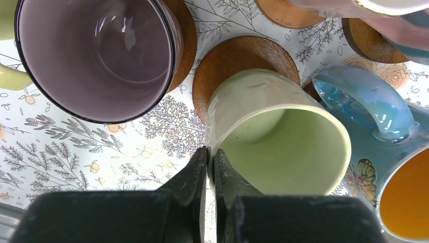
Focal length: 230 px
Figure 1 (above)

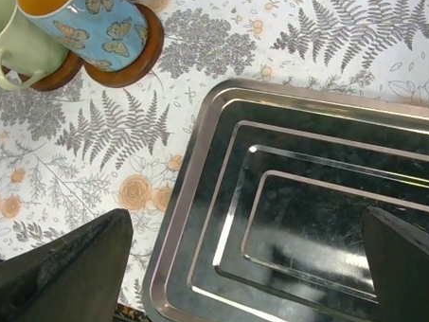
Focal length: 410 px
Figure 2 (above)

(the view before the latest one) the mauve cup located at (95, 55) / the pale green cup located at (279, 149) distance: 183 mm.
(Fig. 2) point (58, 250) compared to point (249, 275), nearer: Point (58, 250).
